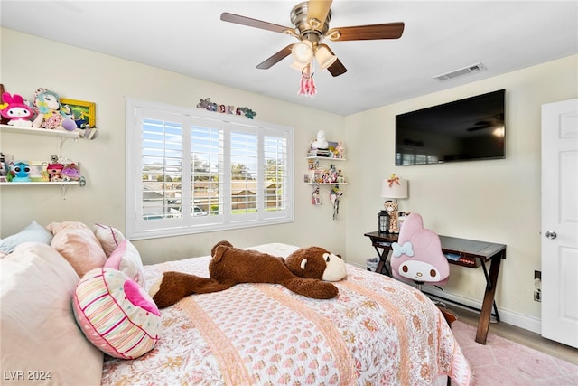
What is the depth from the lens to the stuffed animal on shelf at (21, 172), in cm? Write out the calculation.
Edge pixels: (21, 161), (21, 182)
Physical size across the line of sight ≈ 14.2 cm
Size in the image = 182 − 161 = 21 px
Focal length ≈ 260 px
Distance from the camera = focal length × physical size / size in the image = 260 × 14.2 / 21 = 175.8 cm
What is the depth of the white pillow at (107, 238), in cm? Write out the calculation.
Edge pixels: (94, 224), (111, 254)
Physical size across the line of sight ≈ 21.0 cm
Size in the image = √((111 − 94)² + (254 − 224)²) = 34 px
Distance from the camera = focal length × physical size / size in the image = 260 × 21.0 / 34 = 160.6 cm
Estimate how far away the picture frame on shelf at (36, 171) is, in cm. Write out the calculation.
Edge pixels: (26, 163), (48, 163)
Physical size across the line of sight ≈ 15.7 cm
Size in the image = 48 − 26 = 22 px
Distance from the camera = focal length × physical size / size in the image = 260 × 15.7 / 22 = 185.5 cm
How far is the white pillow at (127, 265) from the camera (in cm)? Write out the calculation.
Edge pixels: (104, 264), (144, 285)
Physical size across the line of sight ≈ 22.8 cm
Size in the image = √((144 − 104)² + (285 − 264)²) = 45 px
Distance from the camera = focal length × physical size / size in the image = 260 × 22.8 / 45 = 131.7 cm
